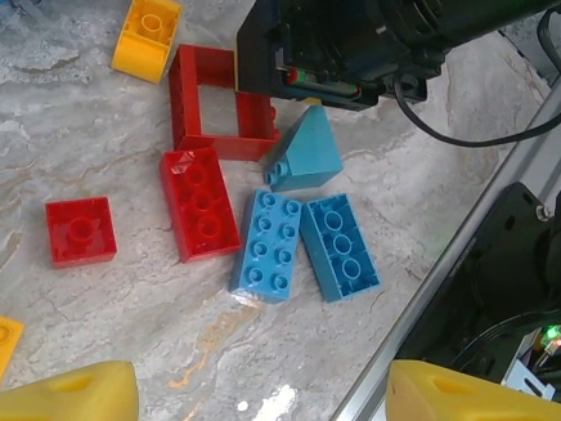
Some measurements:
> In the horizontal range covered by the red two-by-four and the red two-by-two, is the red two-by-two at the right or left end?
(A) right
(B) left
(B) left
> Which direction, left or right as seen in the image, should the red two-by-two be nudged to get it farther from the red two-by-four?
(A) left
(B) right
(A) left
